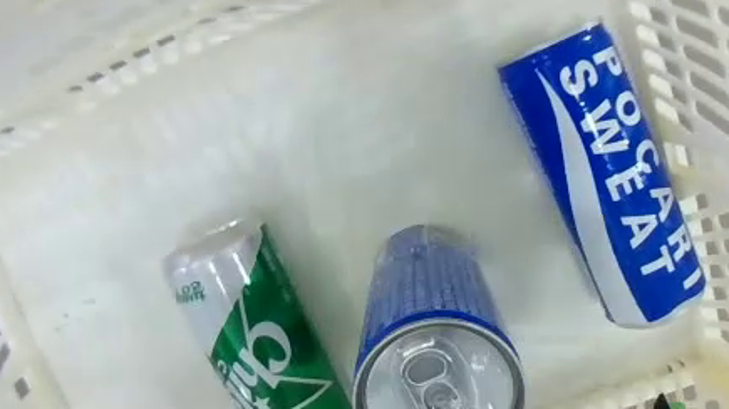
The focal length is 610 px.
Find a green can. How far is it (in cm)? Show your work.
Position in the image: (270, 359)
Opposite edges: (225, 386), (319, 341)
Size in pixels = sqrt((319 - 225)^2 + (386 - 341)^2) = 104 px
Physical size ≈ 4.8 cm
Distance = focal length * physical size / size in pixels = 610 * 4.8 / 104 = 28.2 cm
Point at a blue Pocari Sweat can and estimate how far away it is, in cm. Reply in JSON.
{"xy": [610, 173], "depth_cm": 23.9}
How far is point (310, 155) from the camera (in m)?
0.28
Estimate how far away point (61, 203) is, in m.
0.28
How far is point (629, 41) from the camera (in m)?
0.27
